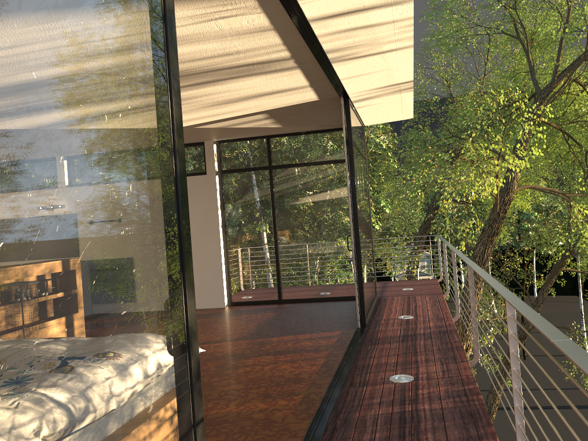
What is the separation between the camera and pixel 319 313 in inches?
257

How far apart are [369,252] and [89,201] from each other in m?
5.79

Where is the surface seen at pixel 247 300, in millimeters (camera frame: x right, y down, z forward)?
(-688, 1190, 7687)

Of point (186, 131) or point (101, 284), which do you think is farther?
point (186, 131)

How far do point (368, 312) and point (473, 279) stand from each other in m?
2.20

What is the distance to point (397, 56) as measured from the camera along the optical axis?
14.9 feet

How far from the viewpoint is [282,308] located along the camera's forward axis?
7.17 meters

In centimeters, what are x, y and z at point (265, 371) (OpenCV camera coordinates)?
(-23, 121, 417)

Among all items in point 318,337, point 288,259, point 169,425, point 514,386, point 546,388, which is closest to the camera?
point 169,425

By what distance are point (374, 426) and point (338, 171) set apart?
16.0 feet

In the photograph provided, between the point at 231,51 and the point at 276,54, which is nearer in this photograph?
the point at 231,51

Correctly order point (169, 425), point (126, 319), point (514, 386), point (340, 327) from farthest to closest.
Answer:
1. point (340, 327)
2. point (514, 386)
3. point (169, 425)
4. point (126, 319)

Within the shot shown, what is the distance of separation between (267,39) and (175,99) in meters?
2.38

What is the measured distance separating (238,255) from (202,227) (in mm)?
679

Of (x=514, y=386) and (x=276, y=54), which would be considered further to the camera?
(x=276, y=54)

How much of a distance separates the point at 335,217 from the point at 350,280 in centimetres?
94

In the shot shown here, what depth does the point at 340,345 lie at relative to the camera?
4.79 m

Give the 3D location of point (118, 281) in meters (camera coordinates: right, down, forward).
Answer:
(-0.35, 0.12, 1.05)

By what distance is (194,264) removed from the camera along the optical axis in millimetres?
7755

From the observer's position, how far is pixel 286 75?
4.39 meters

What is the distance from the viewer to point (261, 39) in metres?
3.50

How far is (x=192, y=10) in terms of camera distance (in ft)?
9.53

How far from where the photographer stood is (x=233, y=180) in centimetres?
771
